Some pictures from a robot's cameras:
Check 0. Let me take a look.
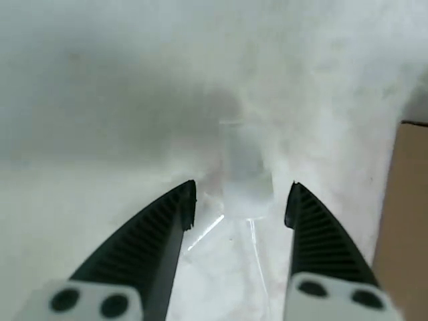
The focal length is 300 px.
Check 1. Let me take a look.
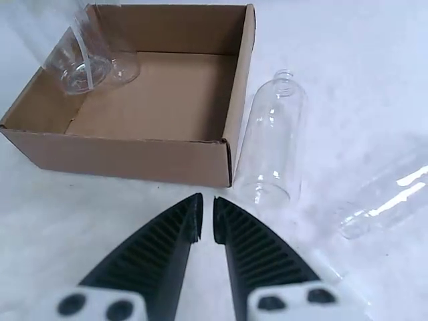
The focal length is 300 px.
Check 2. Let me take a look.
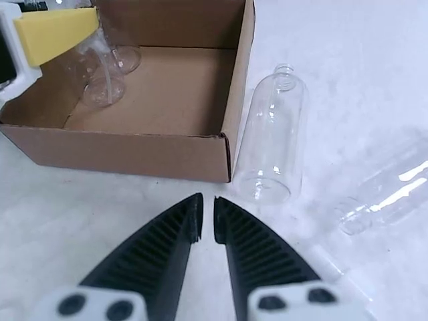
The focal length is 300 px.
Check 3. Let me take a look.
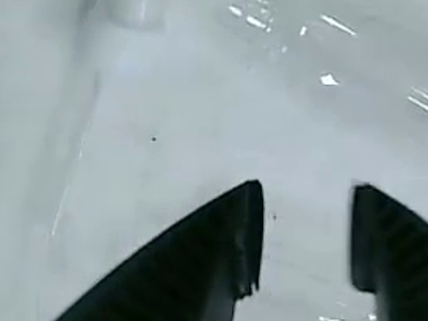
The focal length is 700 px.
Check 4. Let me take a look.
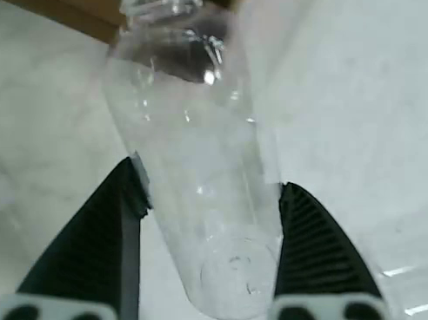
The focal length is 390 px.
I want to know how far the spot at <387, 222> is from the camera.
26.0 cm.
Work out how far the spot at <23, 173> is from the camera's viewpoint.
24.6 cm.
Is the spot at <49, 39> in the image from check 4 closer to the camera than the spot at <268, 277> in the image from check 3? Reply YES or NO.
YES.
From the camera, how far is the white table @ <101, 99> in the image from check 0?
12.4 cm.
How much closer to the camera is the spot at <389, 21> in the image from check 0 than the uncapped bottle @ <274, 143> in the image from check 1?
9.5 cm.
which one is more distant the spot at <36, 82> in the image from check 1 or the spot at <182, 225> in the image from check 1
The spot at <36, 82> in the image from check 1.
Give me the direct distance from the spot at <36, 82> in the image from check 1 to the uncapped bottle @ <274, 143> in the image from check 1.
18.8 cm.
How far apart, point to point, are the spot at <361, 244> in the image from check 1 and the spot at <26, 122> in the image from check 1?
24.6 cm.
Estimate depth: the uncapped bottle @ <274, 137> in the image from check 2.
23.7 cm.
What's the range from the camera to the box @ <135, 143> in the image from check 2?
18.3 cm.
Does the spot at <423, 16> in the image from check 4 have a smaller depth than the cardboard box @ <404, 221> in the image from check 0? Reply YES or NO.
NO.
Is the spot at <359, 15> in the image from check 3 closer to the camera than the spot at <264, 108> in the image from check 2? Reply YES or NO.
YES.
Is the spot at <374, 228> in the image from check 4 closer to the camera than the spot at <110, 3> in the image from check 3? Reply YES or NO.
NO.
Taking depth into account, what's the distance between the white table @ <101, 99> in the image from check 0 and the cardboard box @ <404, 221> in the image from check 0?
15.9 cm.
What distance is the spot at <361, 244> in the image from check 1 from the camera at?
19.4 cm.
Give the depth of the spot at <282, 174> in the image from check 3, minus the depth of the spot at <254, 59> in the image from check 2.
-5.5 cm.
